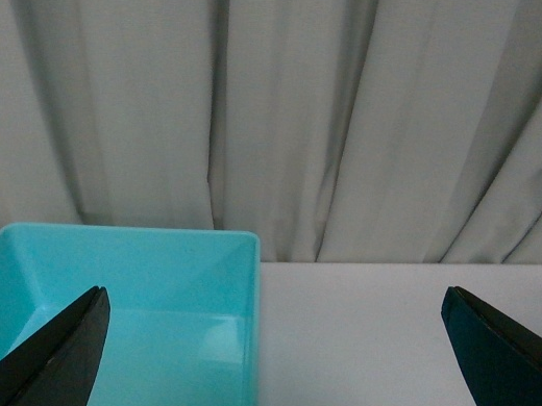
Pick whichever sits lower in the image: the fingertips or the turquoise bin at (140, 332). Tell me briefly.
In the image, the turquoise bin at (140, 332) appears lower than the fingertips.
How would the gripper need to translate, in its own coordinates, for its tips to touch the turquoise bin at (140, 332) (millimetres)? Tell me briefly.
You'd move 100 millimetres to the left, 249 millimetres down and 216 millimetres forward.
